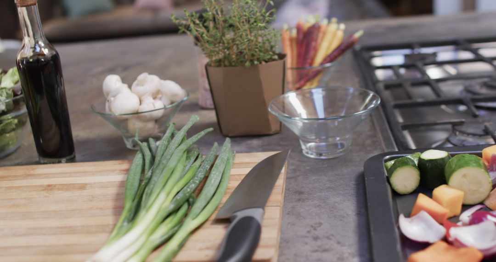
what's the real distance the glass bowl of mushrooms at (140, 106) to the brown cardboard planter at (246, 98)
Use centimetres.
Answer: ~15.2 cm.
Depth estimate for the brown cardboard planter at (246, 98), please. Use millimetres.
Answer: ~1098 mm.
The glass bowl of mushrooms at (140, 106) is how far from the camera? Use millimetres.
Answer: ~1063 mm.
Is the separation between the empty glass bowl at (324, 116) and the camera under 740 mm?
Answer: No.
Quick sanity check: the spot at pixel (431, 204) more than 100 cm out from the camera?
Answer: No.
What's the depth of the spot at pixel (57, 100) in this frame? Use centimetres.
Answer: ~101.3 cm.
